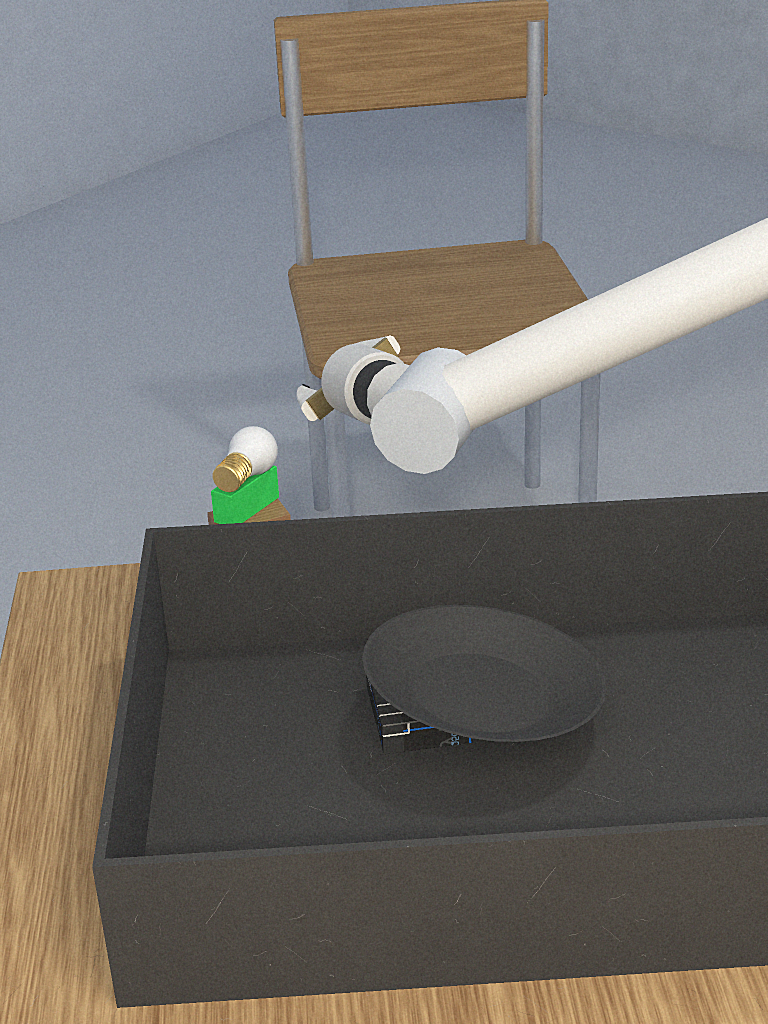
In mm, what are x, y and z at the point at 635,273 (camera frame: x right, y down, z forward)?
(582, -552, 3718)

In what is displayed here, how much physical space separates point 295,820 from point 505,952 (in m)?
0.21

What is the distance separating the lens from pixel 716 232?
392.3 cm

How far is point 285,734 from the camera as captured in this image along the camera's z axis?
49.68 inches

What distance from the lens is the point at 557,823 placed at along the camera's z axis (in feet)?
3.81

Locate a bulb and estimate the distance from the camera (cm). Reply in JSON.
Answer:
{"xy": [246, 458], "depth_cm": 135.2}

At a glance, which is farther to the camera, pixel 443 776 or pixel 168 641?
pixel 168 641

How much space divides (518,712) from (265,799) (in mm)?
203

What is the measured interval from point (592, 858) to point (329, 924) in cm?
16.9

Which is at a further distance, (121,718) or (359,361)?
(359,361)

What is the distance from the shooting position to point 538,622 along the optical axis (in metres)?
1.31

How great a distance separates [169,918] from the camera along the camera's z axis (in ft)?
3.26

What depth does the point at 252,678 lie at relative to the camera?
4.357 ft

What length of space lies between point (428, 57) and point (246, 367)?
1.04m

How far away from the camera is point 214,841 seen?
1158 mm

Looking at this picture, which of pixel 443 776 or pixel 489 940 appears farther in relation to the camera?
pixel 443 776

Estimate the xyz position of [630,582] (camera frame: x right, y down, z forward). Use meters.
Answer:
(0.208, 0.059, 1.356)

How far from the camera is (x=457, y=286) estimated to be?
98.41 inches
